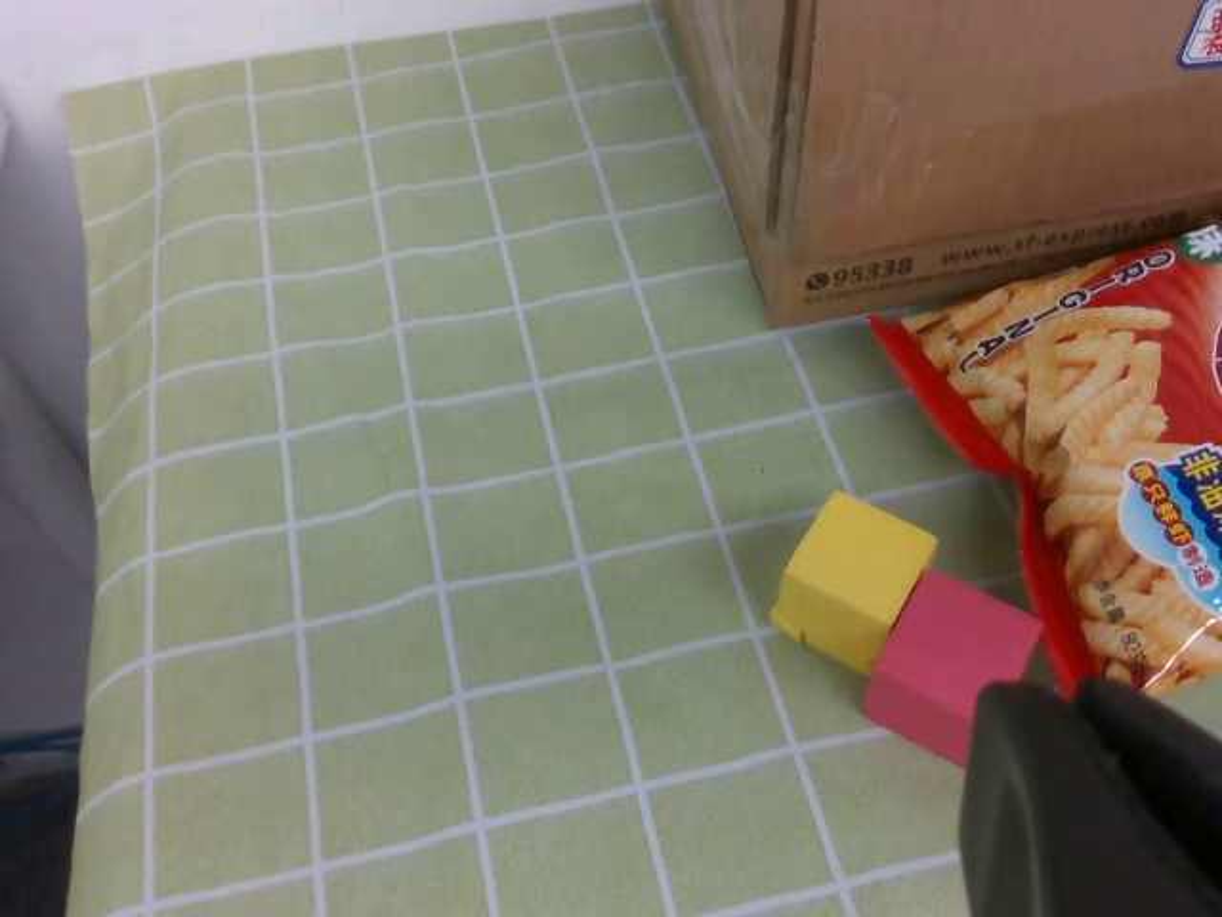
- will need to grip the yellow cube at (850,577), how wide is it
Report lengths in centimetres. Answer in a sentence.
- The real-world width of the yellow cube at (850,577) is close to 3.5 cm.
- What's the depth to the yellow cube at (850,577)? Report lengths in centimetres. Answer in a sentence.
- From the viewpoint of this photo, the yellow cube at (850,577) is 34.1 cm away.
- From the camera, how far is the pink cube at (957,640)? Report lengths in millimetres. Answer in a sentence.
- In this image, the depth of the pink cube at (957,640) is roughly 326 mm.
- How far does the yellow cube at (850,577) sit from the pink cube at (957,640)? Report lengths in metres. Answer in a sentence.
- The estimated distance from the yellow cube at (850,577) to the pink cube at (957,640) is 0.035 m.
